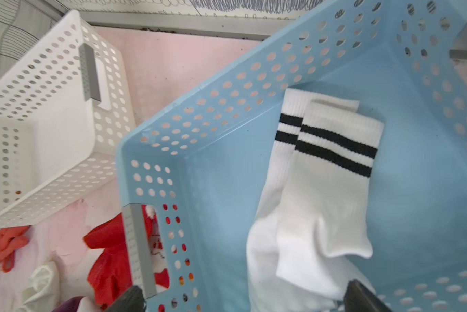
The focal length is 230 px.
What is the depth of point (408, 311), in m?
0.145
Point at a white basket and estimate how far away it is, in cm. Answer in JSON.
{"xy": [54, 118], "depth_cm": 43.2}
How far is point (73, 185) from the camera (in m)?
0.316
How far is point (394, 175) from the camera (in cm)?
20.6
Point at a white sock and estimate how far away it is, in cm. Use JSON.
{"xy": [323, 164], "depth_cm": 21.6}
